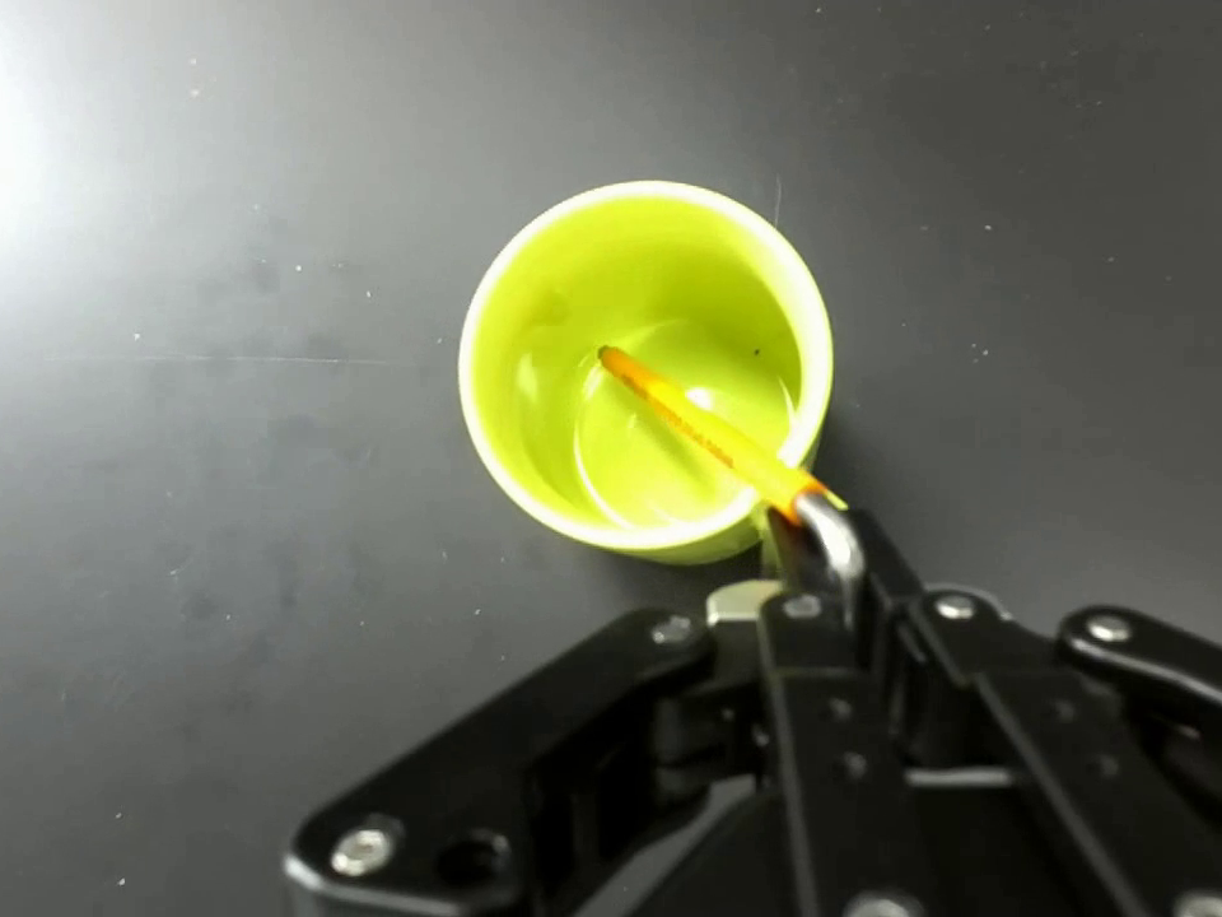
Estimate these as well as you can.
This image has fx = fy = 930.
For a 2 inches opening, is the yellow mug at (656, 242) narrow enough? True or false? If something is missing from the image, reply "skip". false
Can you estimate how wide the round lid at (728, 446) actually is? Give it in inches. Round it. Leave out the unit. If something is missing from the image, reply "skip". skip
